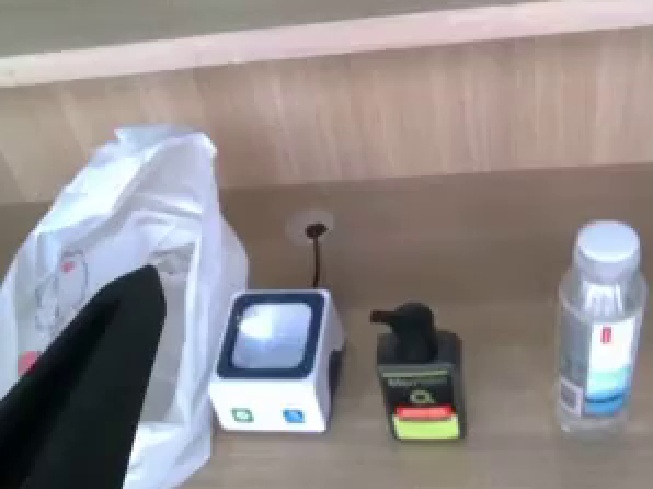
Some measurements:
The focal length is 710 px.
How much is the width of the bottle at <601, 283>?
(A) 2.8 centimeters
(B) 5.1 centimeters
B
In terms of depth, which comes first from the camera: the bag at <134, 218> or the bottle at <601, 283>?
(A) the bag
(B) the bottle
B
